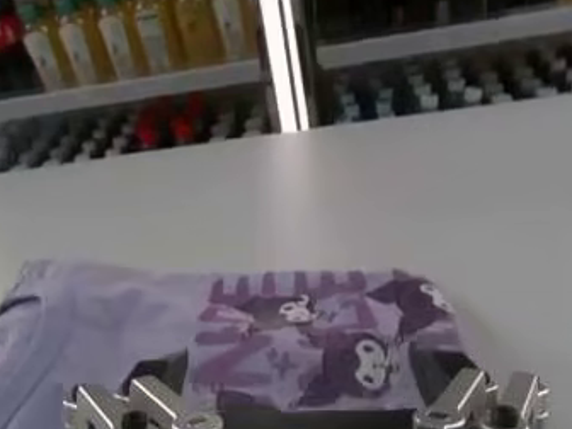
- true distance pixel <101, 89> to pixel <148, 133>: 13 centimeters.
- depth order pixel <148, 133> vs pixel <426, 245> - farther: Pixel <148, 133>.
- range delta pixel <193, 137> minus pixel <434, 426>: 97 centimeters.
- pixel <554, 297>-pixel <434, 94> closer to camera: Pixel <554, 297>.
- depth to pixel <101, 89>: 106 centimeters.
